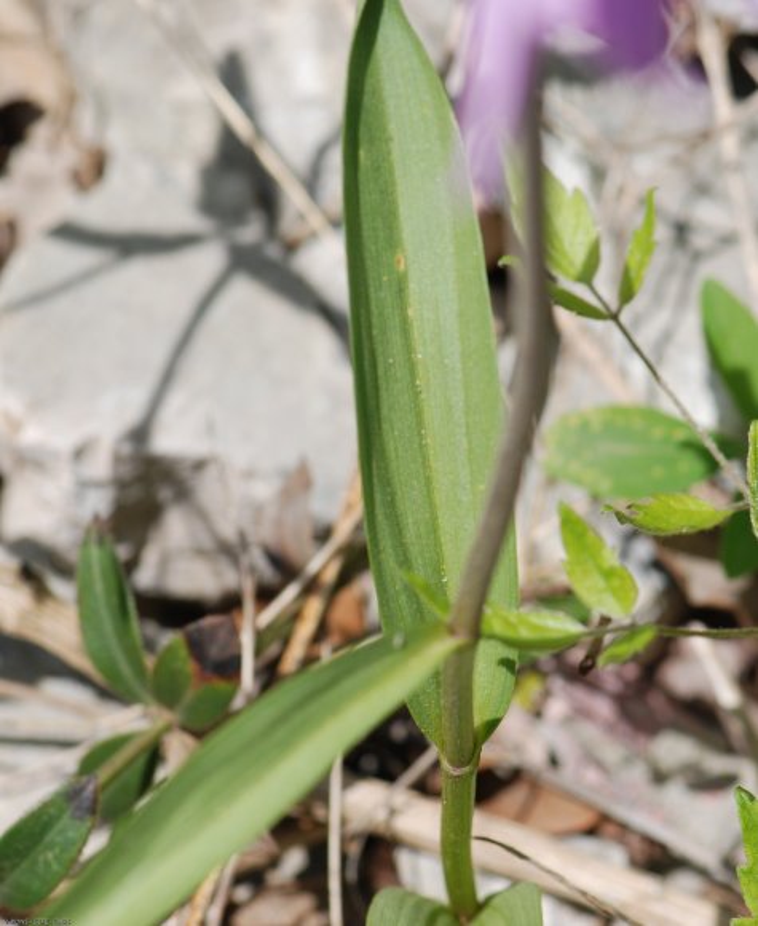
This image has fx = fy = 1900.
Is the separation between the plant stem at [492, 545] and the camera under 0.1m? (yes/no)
No
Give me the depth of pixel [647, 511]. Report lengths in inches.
9.3in
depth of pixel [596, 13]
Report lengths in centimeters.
17.0cm
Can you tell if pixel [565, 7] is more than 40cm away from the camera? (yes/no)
No
